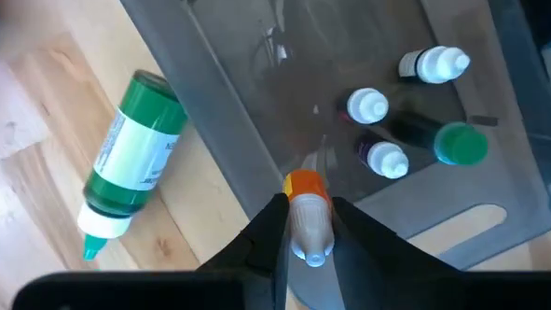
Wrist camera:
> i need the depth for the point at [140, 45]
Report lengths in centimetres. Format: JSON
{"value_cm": 18.3}
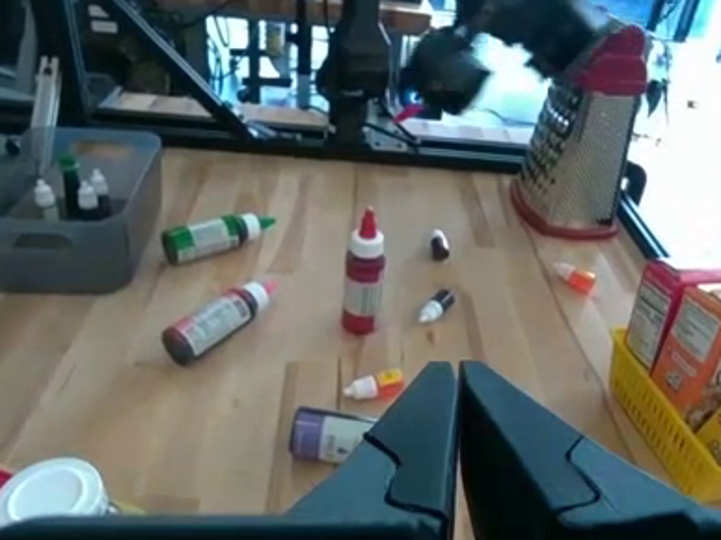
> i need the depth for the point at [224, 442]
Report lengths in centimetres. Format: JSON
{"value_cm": 44.6}
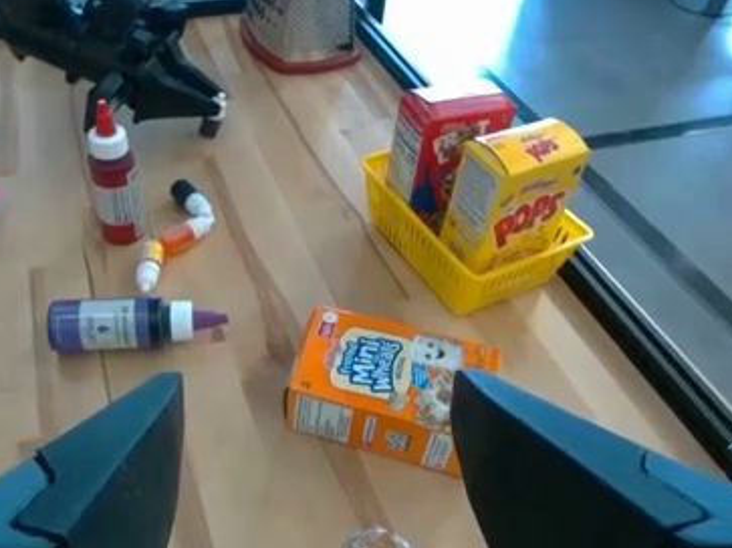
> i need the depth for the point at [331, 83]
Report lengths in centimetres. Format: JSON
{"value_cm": 73.3}
